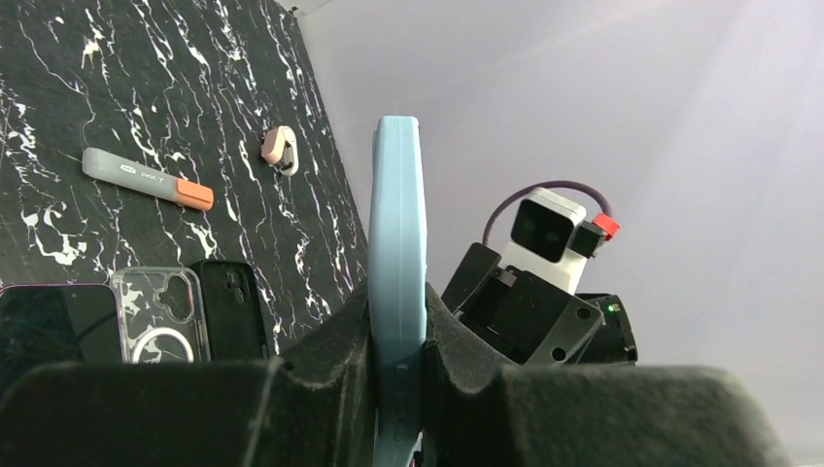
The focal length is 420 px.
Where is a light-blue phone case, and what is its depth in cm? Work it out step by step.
Position in the image: (395, 224)
Opposite edges: (368, 291), (425, 291)
Apparent span = 425 - 368 = 57 px
True span ~ 1.3 cm
Depth = focal length * true span / apparent span = 420 * 1.3 / 57 = 9.6 cm
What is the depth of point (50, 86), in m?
0.309
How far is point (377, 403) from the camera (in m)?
0.102
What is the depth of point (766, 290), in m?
0.648
